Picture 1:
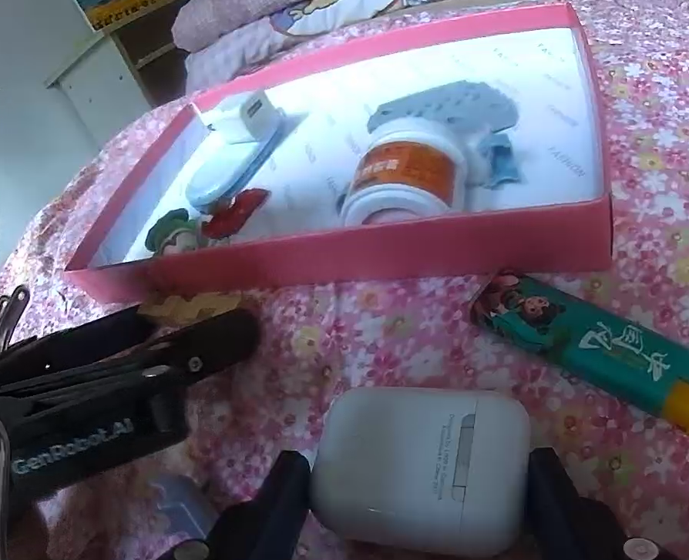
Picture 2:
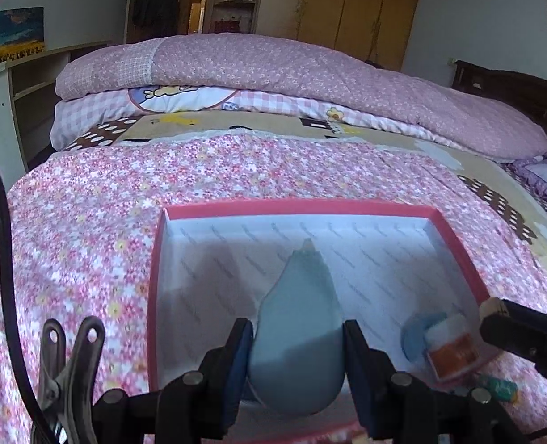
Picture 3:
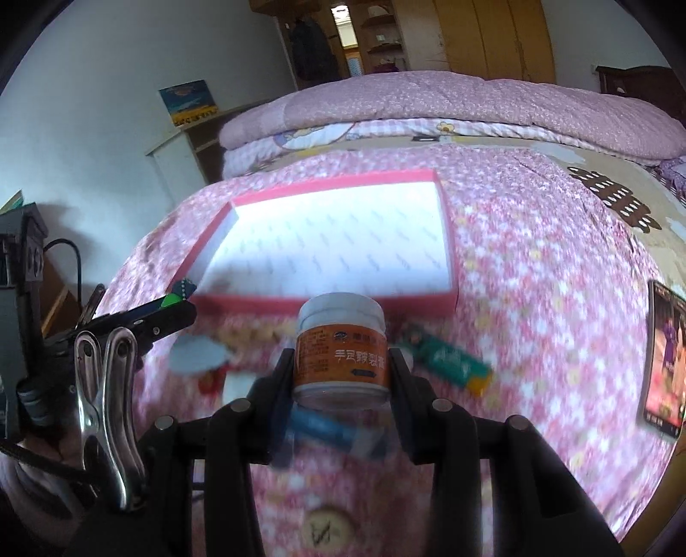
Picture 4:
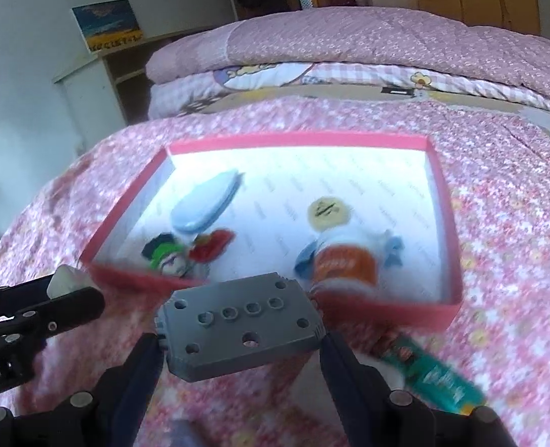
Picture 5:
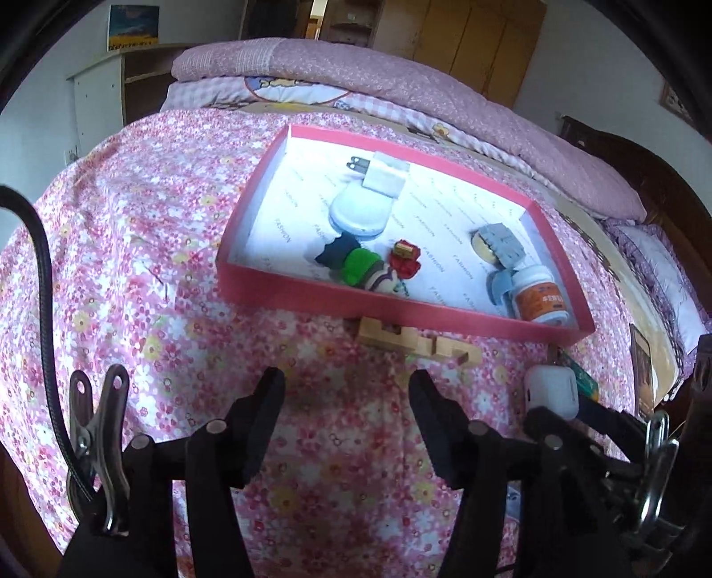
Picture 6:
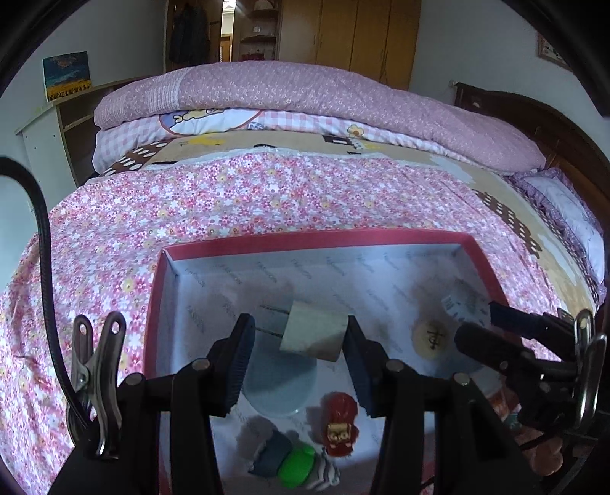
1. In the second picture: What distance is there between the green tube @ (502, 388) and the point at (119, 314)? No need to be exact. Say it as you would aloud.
Thirty-four centimetres
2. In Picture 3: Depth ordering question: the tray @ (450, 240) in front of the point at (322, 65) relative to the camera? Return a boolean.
True
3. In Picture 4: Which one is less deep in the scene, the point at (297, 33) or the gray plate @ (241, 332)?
The gray plate @ (241, 332)
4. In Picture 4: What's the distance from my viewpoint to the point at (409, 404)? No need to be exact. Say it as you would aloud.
Seven centimetres
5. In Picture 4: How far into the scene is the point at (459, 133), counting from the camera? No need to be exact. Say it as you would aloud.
Thirty-seven centimetres
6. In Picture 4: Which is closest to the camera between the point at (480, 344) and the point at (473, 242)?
The point at (480, 344)
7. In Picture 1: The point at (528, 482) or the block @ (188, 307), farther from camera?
The block @ (188, 307)
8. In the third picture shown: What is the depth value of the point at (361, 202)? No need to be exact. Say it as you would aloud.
Thirty centimetres
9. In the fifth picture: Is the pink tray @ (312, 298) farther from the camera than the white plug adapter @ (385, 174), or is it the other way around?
The white plug adapter
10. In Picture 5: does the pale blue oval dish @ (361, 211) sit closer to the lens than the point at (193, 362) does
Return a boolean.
False
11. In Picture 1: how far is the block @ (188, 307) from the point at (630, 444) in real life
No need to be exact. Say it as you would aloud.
Nineteen centimetres
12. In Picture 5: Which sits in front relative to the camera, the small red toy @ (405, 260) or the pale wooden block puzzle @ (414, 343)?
The pale wooden block puzzle
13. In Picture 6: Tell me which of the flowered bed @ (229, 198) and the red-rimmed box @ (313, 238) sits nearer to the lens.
The red-rimmed box
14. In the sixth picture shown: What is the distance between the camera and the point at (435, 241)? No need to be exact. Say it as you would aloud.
Twenty centimetres
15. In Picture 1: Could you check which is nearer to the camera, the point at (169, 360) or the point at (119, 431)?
The point at (119, 431)
